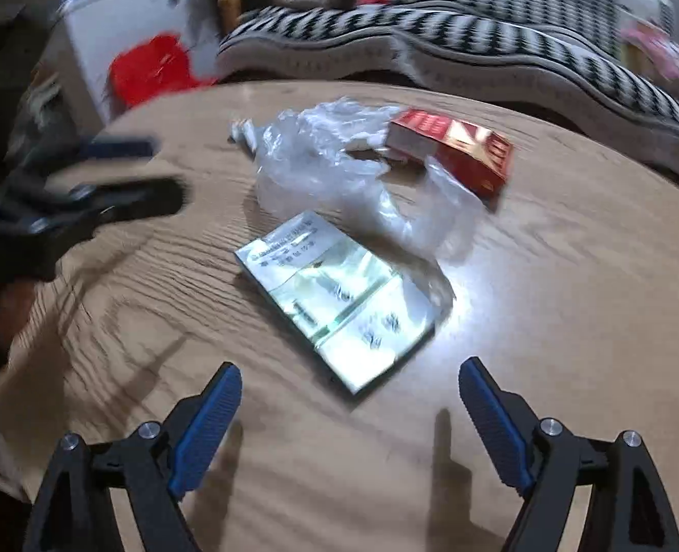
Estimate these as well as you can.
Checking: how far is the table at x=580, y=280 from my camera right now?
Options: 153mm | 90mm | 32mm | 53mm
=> 153mm
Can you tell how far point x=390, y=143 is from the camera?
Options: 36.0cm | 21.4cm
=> 21.4cm
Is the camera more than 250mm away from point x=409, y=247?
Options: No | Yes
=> No
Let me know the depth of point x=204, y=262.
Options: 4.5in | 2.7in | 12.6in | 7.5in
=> 7.5in
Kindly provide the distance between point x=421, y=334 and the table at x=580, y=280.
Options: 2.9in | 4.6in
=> 4.6in
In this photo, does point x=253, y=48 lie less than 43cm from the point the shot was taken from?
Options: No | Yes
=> No
